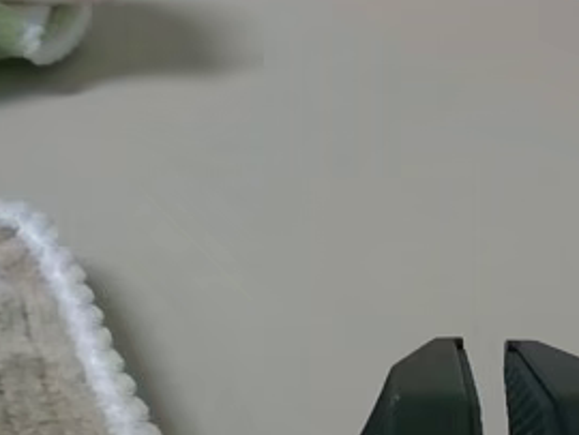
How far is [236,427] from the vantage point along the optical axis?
20.0cm

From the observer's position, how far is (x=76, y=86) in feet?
1.15

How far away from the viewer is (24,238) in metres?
0.26

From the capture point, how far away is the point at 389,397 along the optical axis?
7.7cm

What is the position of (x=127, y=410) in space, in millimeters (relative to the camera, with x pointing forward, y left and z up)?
(196, 37, -45)

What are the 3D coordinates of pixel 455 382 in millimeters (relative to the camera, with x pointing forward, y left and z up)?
(78, -16, -16)

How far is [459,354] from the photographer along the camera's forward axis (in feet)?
0.29

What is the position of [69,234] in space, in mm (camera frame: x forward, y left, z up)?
(261, 65, -6)

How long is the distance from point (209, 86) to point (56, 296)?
0.15m

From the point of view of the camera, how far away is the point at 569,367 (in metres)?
0.08

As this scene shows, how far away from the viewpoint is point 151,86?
35.3 centimetres

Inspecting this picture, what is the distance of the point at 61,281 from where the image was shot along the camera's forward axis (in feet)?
0.78

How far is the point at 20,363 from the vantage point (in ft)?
0.69
